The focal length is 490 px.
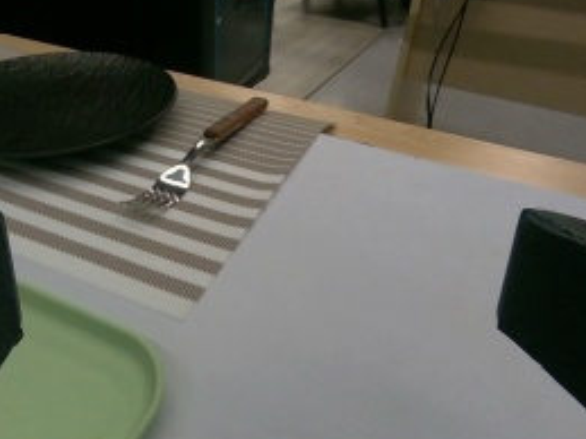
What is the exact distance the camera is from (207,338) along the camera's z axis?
9.38 inches

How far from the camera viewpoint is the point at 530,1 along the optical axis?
134.9 centimetres

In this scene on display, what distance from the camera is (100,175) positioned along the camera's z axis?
340 millimetres

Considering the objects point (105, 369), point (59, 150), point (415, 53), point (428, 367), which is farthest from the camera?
point (415, 53)

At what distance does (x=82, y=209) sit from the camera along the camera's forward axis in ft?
1.011

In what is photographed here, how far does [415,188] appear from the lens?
367 millimetres

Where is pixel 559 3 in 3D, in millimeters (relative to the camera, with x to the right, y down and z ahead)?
(650, -533, 1333)

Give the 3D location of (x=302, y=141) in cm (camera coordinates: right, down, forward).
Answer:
(0.6, -6.3, 40.6)

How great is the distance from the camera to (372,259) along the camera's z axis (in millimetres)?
300

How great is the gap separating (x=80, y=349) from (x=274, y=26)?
10.535ft

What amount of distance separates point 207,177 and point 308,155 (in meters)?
0.086

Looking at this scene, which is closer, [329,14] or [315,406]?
[315,406]

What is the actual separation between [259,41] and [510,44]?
1011 millimetres

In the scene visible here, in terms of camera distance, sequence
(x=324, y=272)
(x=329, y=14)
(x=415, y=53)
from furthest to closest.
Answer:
(x=329, y=14) → (x=415, y=53) → (x=324, y=272)

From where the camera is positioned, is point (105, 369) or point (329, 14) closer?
point (105, 369)

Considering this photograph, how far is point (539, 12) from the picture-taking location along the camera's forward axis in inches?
53.31

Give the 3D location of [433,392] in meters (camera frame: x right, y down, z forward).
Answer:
(0.062, 0.078, 0.230)

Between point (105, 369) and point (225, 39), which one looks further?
point (225, 39)

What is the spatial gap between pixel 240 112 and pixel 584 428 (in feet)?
1.016

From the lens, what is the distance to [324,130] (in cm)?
44.5

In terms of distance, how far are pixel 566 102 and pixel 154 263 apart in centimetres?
143.3

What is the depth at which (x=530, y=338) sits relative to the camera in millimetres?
91

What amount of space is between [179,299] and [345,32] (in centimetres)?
312.7
